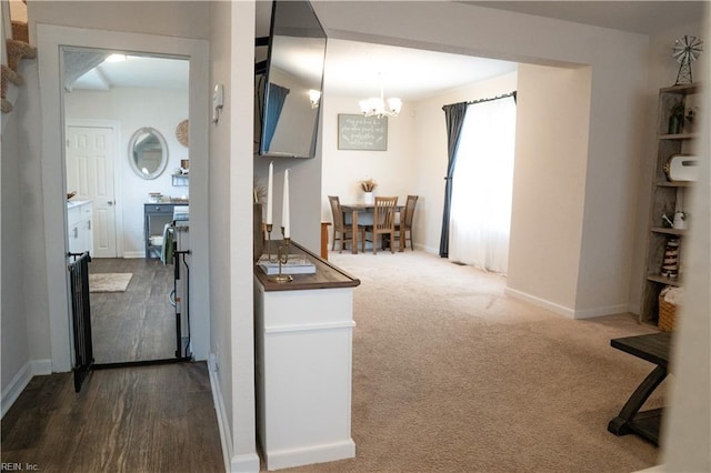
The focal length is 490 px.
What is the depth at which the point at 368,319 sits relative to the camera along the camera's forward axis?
417 centimetres

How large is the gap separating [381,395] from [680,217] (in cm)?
293

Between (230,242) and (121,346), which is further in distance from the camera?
(121,346)

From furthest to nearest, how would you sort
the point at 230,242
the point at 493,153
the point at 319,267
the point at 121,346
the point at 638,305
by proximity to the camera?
the point at 493,153 → the point at 638,305 → the point at 121,346 → the point at 319,267 → the point at 230,242

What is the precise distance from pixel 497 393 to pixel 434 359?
1.91 ft

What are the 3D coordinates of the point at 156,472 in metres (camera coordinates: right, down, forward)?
(-0.80, 0.94, 1.96)

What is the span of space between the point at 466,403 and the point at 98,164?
6.27 meters

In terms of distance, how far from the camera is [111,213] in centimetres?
698

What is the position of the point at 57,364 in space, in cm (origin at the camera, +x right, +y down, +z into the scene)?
(-178, 76, 292)

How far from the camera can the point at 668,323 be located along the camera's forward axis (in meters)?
3.83

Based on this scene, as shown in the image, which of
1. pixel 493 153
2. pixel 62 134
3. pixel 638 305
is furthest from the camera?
pixel 493 153

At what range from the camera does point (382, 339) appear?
12.0 feet

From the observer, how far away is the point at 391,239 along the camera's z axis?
25.4 feet

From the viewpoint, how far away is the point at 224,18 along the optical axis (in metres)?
2.03

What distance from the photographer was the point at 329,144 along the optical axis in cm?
795

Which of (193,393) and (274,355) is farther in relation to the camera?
(193,393)

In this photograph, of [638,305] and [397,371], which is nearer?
[397,371]

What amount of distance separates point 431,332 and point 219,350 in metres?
1.88

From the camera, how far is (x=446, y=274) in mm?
6109

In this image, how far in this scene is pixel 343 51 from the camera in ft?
16.0

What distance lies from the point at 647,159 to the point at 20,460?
4.82 meters

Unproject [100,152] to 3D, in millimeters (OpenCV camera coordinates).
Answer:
(-3579, -1177, 6875)

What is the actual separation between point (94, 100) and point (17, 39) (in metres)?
4.45
